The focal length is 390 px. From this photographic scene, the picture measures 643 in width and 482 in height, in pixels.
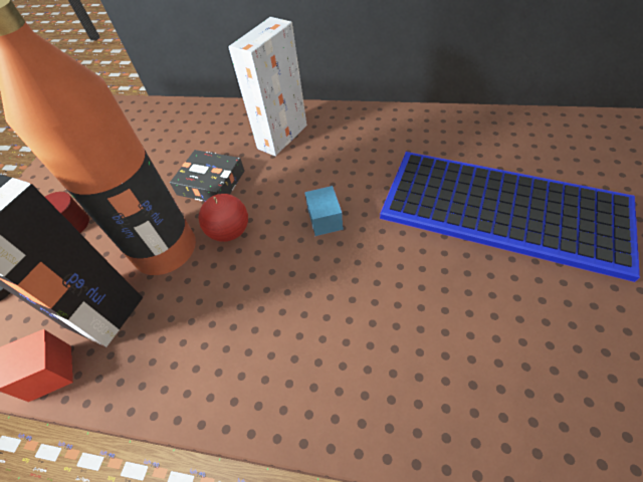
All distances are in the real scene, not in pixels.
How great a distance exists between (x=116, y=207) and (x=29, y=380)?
0.197m

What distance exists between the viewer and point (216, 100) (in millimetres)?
736

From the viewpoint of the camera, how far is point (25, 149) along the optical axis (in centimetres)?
226.4

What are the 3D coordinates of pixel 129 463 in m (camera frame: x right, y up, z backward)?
(-0.610, -0.705, -1.225)

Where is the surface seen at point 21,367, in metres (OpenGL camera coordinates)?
(-0.308, -0.129, -0.397)

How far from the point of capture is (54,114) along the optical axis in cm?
32.0

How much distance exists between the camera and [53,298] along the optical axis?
0.373 metres

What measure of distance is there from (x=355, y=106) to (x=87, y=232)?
0.475 meters

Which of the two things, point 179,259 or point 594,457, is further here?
point 179,259

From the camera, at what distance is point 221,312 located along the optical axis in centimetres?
46.7

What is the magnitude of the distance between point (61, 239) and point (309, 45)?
2.099 feet

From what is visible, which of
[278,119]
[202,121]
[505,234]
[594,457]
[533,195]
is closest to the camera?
[594,457]

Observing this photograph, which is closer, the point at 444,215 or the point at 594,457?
the point at 594,457

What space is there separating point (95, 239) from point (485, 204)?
1.783 feet

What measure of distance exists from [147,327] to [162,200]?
15.4 centimetres

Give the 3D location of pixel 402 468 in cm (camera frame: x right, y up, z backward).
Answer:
(7.4, -20.9, -35.5)

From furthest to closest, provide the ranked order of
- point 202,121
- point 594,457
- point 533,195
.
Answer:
point 202,121
point 533,195
point 594,457

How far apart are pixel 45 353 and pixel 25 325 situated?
0.361 ft

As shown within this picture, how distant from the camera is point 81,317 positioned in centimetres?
40.9

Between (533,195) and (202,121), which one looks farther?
(202,121)

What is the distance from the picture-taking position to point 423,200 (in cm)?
52.1

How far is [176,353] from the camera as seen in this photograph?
44.1cm

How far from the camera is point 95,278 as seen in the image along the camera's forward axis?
41.3 cm
